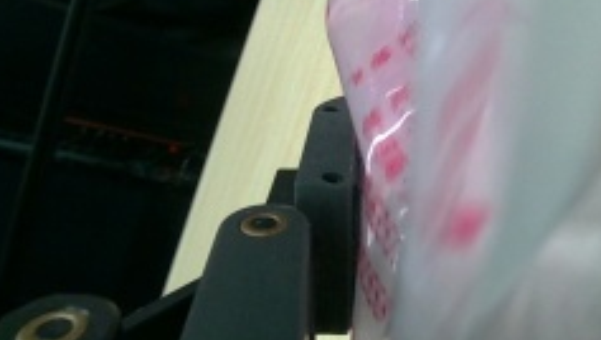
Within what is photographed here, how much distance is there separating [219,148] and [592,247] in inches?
17.86

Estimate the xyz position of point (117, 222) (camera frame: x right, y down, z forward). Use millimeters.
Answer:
(-460, 131, 1498)

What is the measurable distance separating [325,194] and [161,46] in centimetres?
154.9

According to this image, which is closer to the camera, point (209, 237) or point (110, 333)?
point (110, 333)

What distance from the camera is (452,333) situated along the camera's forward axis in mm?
60

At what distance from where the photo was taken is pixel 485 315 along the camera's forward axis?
2.27 inches

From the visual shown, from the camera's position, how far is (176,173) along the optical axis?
5.164 ft

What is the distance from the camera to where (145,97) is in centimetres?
165.4

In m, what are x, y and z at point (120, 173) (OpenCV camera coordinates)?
(-0.449, 0.007, 1.477)

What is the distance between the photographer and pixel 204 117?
1.792 metres

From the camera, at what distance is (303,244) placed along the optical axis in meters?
0.074

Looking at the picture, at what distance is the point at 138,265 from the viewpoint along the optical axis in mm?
1542

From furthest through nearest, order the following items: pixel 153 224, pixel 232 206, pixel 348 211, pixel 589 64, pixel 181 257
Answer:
pixel 153 224
pixel 181 257
pixel 232 206
pixel 348 211
pixel 589 64

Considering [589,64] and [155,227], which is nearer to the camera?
[589,64]

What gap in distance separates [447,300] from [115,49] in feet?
5.169

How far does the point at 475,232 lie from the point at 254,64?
404mm

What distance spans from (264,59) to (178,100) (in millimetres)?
1323

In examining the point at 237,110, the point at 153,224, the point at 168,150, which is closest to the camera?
the point at 237,110

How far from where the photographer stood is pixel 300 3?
1.256 ft

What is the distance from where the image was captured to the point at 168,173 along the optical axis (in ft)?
5.112

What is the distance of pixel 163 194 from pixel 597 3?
1512 millimetres

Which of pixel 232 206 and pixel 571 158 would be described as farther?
pixel 232 206

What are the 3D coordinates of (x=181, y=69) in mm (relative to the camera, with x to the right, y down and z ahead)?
(-333, -288, 1621)
